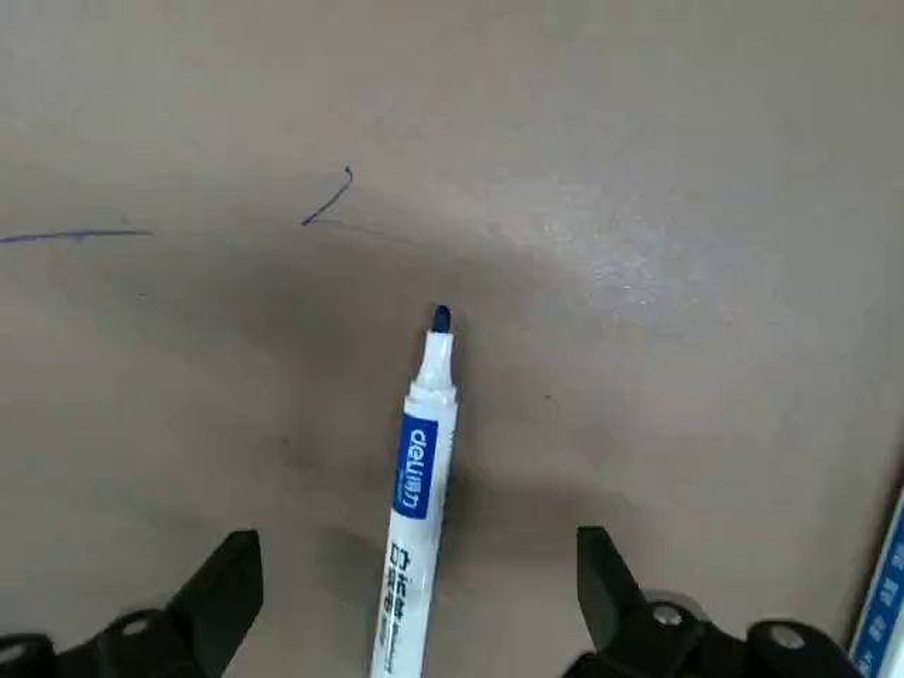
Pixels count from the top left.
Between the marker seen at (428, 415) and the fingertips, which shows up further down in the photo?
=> The fingertips
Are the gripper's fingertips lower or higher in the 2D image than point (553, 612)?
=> Higher
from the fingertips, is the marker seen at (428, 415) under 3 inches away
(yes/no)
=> Yes
